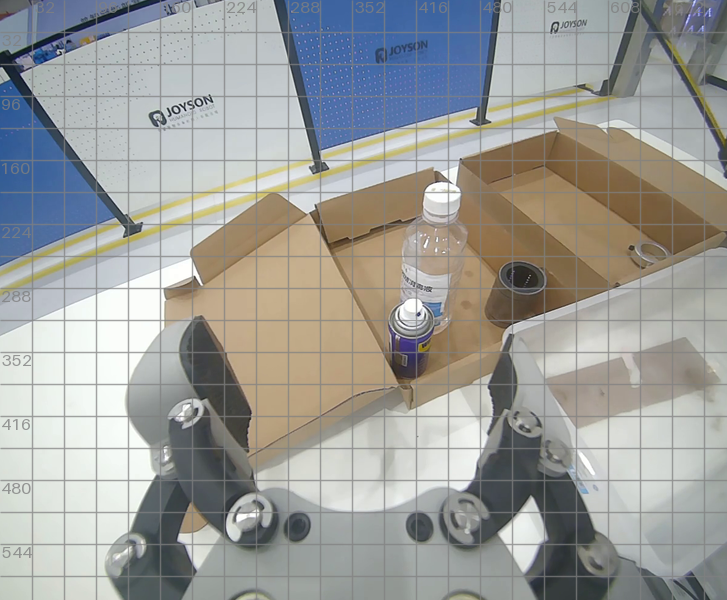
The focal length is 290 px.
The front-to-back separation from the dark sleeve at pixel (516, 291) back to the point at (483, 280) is 0.10 metres.
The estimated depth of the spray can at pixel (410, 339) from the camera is 0.27 metres.
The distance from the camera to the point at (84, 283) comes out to 1.82 metres.
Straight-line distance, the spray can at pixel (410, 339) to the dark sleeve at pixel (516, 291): 0.14 metres.
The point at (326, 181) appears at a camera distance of 2.20 metres.
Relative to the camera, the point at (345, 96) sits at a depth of 2.11 metres.
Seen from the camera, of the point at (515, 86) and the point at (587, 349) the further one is the point at (515, 86).
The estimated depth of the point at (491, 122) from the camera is 2.48 metres.
